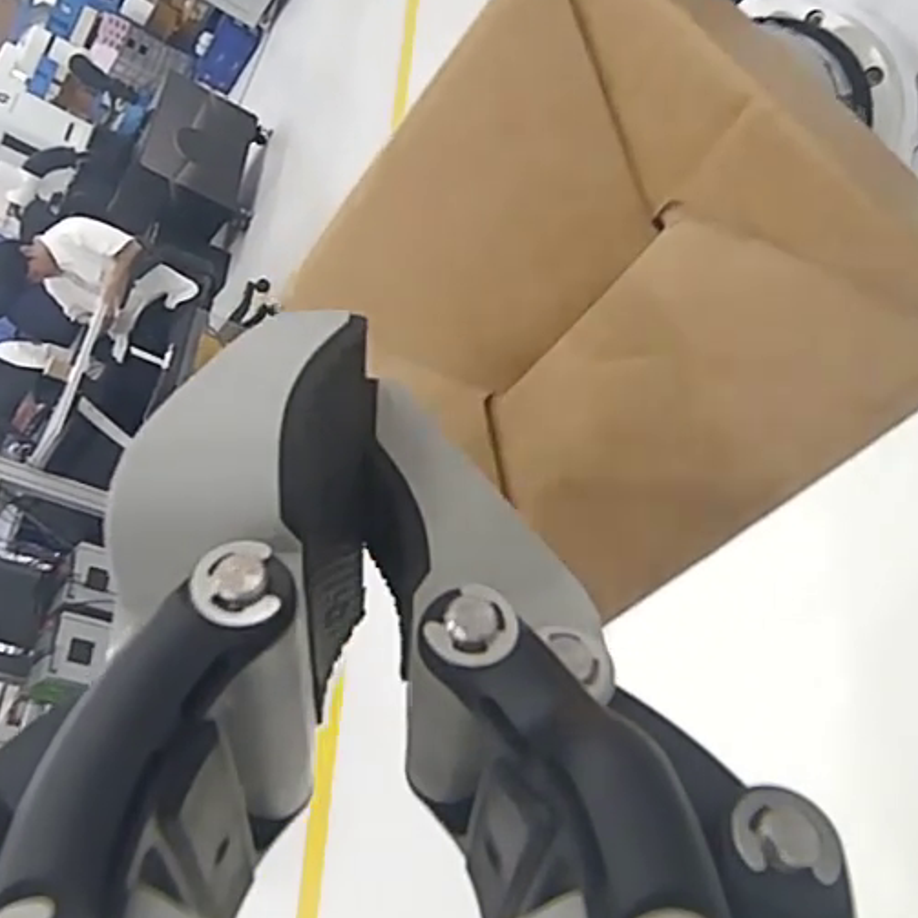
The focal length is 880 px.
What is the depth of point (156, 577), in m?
0.092
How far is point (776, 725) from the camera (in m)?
0.533
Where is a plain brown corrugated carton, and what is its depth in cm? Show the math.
Location: (639, 261)
Opposite edges: (439, 74), (836, 464)
Size in pixels = sqrt((836 - 439)^2 + (464 - 74)^2) = 557 px
Real size: about 8.2 cm
Depth = focal length * real size / size in pixels = 880 * 8.2 / 557 = 13.0 cm
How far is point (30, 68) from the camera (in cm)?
476.3
